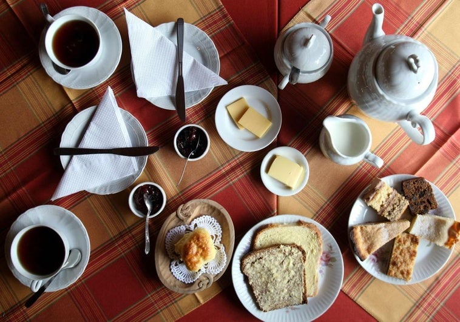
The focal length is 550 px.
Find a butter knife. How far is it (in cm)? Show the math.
Location: (108, 150)
Endpoints: (54, 151), (158, 149)
Span in pixels = √((158 − 54)² + (151 − 149)²) = 104 px
Real span ≈ 18.1 cm
Distance from the camera = focal length × real span ÷ span in pixels = 550 × 18.1 ÷ 104 = 95.7 cm
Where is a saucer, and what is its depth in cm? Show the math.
Location: (134, 137)
Endpoints: (68, 123), (143, 170)
Span in pixels = √((143 − 68)² + (170 − 123)²) = 89 px
Real span ≈ 15.6 cm
Distance from the camera = focal length × real span ÷ span in pixels = 550 × 15.6 ÷ 89 = 96.4 cm
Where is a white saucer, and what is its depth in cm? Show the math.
Location: (425, 248)
Endpoints: (361, 191), (433, 274)
Span in pixels = √((433 − 361)² + (274 − 191)²) = 110 px
Real span ≈ 20.1 cm
Distance from the camera = focal length × real span ÷ span in pixels = 550 × 20.1 ÷ 110 = 100.5 cm
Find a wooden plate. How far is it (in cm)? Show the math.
Location: (186, 219)
Endpoints: (170, 288), (213, 201)
Span in pixels = √((213 − 170)² + (288 − 201)²) = 97 px
Real span ≈ 17.5 cm
Distance from the camera = focal length × real span ÷ span in pixels = 550 × 17.5 ÷ 97 = 99.2 cm
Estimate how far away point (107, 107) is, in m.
0.963
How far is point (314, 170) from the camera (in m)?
1.023
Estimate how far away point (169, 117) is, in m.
1.016
